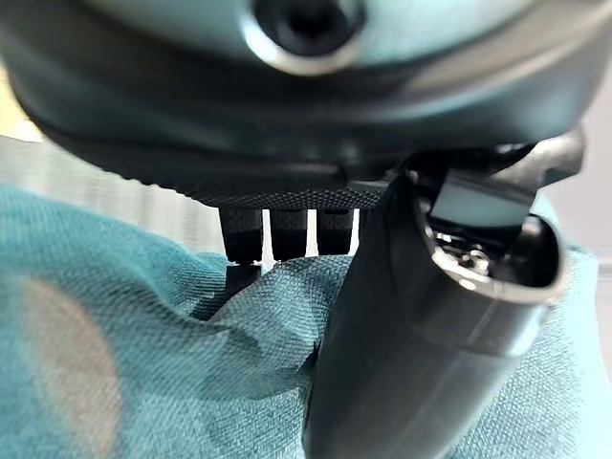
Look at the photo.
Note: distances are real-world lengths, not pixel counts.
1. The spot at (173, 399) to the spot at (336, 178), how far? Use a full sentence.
Measured in 3D, the distance from the spot at (173, 399) to the spot at (336, 178) is 0.099 meters.
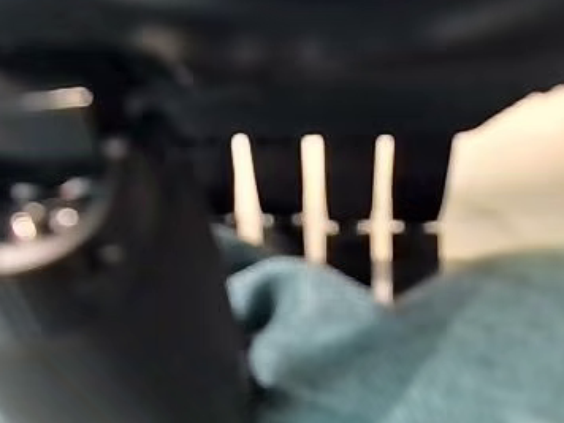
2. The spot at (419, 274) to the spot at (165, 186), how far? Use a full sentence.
Measured in 3D, the distance from the spot at (419, 274) to the spot at (165, 186) is 0.066 meters.
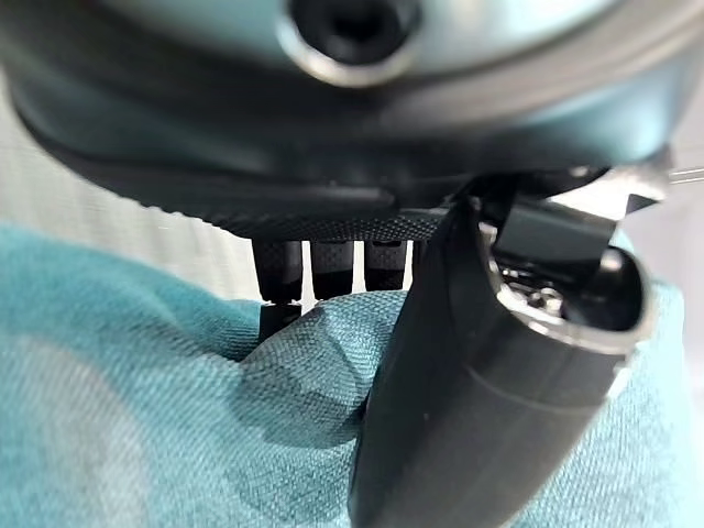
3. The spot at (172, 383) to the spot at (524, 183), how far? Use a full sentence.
Measured in 3D, the distance from the spot at (172, 383) to the spot at (524, 183) is 0.098 meters.
